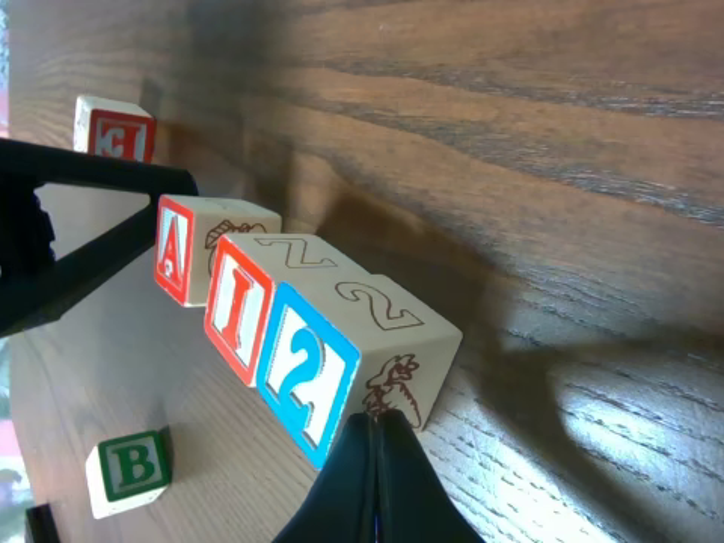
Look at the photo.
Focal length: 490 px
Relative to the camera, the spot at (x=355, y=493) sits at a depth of 0.065 meters.
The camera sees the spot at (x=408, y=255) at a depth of 0.119 meters.
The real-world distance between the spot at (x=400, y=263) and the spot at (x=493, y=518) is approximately 0.060 meters.
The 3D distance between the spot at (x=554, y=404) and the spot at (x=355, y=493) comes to 0.046 meters.
